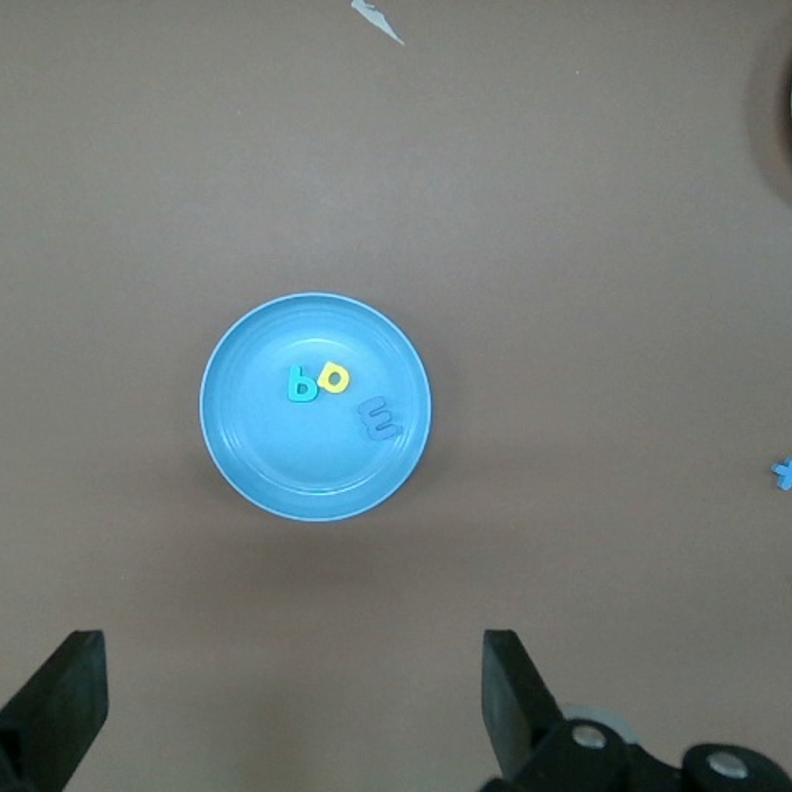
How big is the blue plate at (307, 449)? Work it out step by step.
Actual size ≈ 19.7 cm
Edges: (200, 407), (431, 407)
Size in pixels = 431 − 200 = 231 px
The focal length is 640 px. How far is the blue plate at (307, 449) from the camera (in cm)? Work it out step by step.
Depth = focal length × actual size / size in pixels = 640 × 19.7 / 231 = 54.6 cm
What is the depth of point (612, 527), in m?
0.58
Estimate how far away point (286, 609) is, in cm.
59.6
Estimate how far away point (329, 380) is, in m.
0.56
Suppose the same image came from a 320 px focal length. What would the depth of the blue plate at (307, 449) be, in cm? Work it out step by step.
Depth = focal length × actual size / size in pixels = 320 × 19.7 / 231 = 27.3 cm
